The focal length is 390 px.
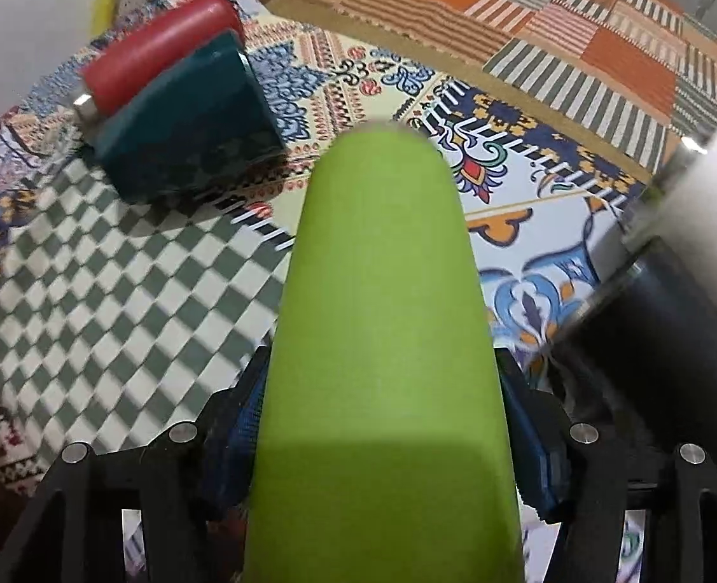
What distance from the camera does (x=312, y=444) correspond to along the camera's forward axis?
0.075 metres

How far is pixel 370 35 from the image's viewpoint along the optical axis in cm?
51.1

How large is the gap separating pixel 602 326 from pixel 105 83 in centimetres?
27.8

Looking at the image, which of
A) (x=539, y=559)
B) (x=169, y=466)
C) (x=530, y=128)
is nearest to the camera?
(x=169, y=466)

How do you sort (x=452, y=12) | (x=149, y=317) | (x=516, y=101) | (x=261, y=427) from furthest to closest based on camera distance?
(x=452, y=12) → (x=516, y=101) → (x=149, y=317) → (x=261, y=427)

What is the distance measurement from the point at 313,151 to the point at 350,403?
0.166 meters

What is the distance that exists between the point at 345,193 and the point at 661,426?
145 mm

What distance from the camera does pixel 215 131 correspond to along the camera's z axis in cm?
15.1

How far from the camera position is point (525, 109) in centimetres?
44.7

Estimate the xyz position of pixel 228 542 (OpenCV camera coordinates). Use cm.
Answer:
(-5.7, 10.9, 13.8)

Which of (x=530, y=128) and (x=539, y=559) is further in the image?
(x=530, y=128)

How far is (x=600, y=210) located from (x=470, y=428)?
0.172 m

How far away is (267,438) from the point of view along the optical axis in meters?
0.083

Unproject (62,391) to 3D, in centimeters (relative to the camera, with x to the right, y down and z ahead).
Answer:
(-15.9, 5.7, 16.2)

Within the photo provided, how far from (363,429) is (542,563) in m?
0.134

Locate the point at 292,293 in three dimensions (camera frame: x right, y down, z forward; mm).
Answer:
(-18, 1, 106)

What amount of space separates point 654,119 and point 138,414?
2.323ft

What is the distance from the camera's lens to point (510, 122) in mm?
210

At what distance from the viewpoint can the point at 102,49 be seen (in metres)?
0.388

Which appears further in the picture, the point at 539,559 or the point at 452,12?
the point at 452,12

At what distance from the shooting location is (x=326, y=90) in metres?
0.227

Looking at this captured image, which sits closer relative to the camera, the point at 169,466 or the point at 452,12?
the point at 169,466

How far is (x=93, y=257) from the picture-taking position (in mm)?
191
